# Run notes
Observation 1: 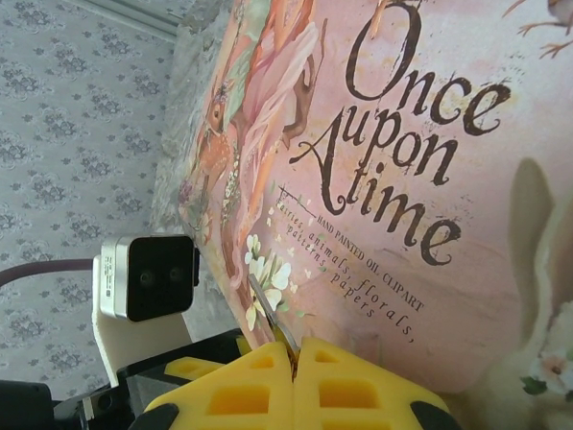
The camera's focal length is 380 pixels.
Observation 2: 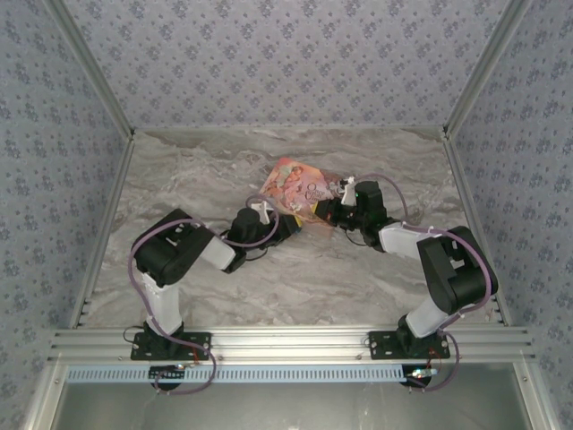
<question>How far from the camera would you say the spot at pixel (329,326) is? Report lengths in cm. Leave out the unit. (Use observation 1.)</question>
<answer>9.8</answer>
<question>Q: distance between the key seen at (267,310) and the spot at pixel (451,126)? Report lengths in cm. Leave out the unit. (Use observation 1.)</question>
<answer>7.8</answer>
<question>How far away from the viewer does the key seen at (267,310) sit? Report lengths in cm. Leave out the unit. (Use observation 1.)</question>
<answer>12.1</answer>
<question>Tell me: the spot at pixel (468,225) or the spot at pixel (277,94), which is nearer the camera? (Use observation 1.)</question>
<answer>spot at pixel (468,225)</answer>
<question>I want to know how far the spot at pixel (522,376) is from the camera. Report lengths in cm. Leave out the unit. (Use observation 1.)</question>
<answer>6.1</answer>
